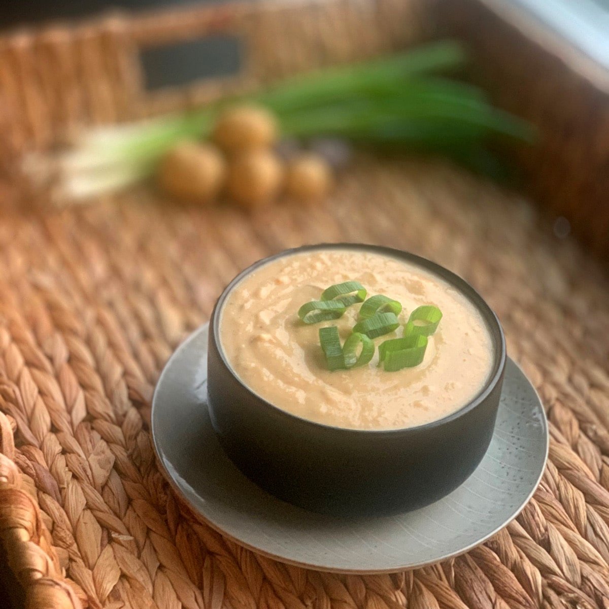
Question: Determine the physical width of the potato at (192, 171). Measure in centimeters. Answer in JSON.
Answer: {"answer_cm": 4.3}

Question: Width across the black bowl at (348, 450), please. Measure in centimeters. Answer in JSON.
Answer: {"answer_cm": 10.8}

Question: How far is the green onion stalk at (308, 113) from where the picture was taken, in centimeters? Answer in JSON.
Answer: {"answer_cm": 83.6}

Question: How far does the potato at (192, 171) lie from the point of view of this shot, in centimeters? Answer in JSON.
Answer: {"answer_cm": 77.3}

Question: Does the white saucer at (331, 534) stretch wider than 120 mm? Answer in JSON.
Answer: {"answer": true}

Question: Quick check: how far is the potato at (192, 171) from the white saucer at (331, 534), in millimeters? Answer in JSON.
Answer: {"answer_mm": 340}

